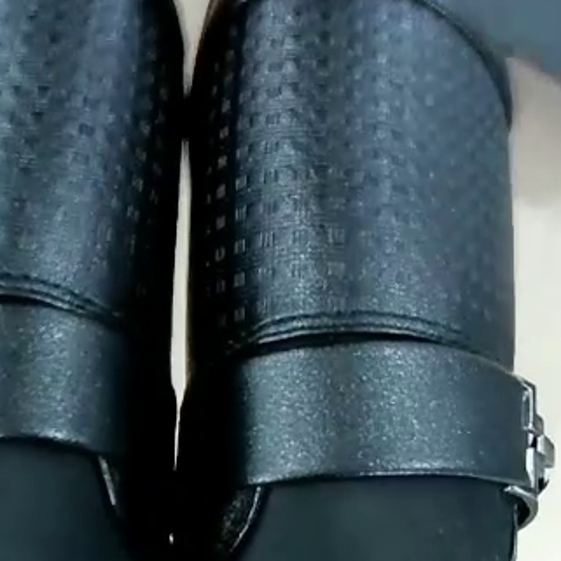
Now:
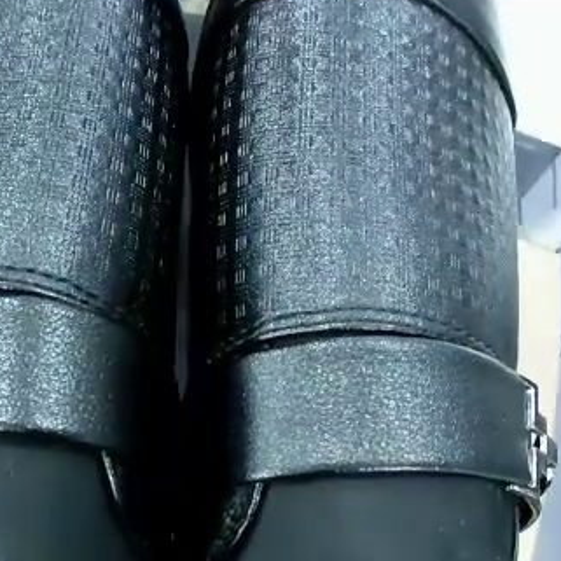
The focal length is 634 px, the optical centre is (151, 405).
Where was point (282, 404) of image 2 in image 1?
moved
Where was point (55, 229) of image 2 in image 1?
moved
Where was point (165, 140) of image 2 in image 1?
moved
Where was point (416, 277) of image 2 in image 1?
moved
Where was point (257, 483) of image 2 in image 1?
moved
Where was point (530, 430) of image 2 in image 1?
on the gripper
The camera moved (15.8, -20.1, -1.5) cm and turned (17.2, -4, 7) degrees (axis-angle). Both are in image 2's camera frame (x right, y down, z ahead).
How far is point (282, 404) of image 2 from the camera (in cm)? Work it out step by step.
Match in image 1: it moved, so can't triangulate
Estimated depth: about 9.6 cm
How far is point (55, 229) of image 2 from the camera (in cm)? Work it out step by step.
Match in image 1: it moved, so can't triangulate
Estimated depth: about 10.2 cm
